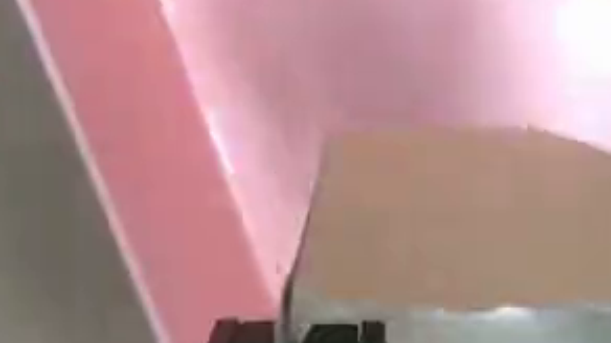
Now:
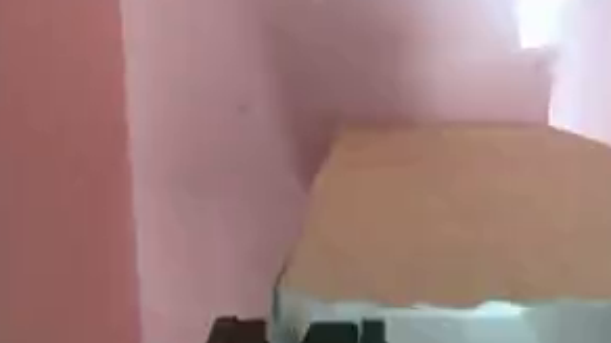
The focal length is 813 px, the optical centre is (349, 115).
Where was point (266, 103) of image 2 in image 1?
[302, 140]
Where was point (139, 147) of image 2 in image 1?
[237, 188]
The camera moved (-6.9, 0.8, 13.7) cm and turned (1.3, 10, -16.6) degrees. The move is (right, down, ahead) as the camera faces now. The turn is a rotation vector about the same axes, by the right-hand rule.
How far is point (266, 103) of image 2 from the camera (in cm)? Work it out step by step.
In image 1: (302, 140)
Lens distortion: small
With the camera's turn undone = (302, 140) rotated by (-1.3, -10, 16.6) degrees = (151, 123)
Disparity in x = 151 - 266 = -115 px
Pixels from centre = 151 - 349 = -198 px
Depth = (focal length * move right - pixels from centre * move ahead) / disparity = (813 * (-6.9) - (-198) * 13.7) / (-115) = (-5609.7 - (-2712.6)) / (-115) = -2897.1 / (-115) = 25.2 cm
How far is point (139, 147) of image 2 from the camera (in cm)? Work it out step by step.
In image 1: (237, 188)
Lens distortion: small
With the camera's turn undone = (237, 188) rotated by (-1.3, -10, 16.6) degrees = (69, 152)
Disparity in x = 69 - 139 = -70 px
Pixels from centre = 69 - 349 = -280 px
Depth = (focal length * move right - pixels from centre * move ahead) / disparity = (813 * (-6.9) - (-280) * 13.7) / (-70) = (-5609.7 - (-3836)) / (-70) = -1773.7 / (-70) = 25.3 cm
